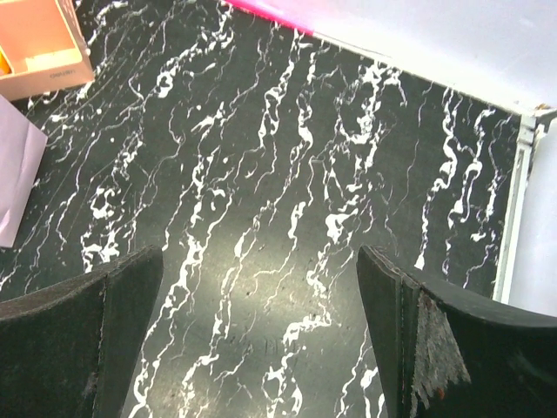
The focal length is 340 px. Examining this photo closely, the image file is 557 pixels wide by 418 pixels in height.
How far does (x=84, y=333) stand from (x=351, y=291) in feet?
1.280

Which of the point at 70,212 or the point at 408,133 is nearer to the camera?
the point at 70,212

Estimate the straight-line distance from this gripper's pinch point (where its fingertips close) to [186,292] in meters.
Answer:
0.300

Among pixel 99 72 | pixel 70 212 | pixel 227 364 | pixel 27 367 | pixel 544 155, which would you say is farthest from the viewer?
pixel 544 155

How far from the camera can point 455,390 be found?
7.5 cm

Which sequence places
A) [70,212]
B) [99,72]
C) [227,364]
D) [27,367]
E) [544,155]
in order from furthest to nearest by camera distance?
[544,155] > [99,72] > [70,212] > [227,364] > [27,367]

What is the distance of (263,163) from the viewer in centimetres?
47.7

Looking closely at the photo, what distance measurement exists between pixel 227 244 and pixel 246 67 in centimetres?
27.2

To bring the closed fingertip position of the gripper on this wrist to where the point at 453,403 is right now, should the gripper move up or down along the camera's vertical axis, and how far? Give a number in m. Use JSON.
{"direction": "down", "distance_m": 0.027}

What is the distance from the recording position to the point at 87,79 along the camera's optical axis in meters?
0.477

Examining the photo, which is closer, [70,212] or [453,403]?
[453,403]

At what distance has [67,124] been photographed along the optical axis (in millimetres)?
461

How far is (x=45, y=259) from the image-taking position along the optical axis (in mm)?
411

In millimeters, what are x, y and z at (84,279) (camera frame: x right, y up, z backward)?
(-56, -19, -98)

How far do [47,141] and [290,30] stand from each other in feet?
1.289

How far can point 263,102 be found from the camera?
1.655 feet

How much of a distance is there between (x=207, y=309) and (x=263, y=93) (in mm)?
315

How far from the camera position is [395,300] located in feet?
0.356

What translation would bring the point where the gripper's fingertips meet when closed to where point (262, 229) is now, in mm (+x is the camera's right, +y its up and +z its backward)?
(-14, -6, -302)

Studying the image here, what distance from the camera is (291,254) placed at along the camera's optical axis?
0.446m

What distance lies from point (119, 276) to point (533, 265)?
0.561 metres

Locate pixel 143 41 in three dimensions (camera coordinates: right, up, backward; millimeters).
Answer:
(-205, 257, -511)

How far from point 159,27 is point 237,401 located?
21.06 inches

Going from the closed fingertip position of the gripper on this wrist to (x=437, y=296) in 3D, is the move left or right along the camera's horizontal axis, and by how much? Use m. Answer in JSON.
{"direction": "right", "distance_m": 0.048}

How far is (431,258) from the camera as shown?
1.530 ft

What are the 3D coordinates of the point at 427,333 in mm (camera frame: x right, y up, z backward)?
(38, -31, -87)

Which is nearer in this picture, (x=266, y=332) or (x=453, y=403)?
(x=453, y=403)
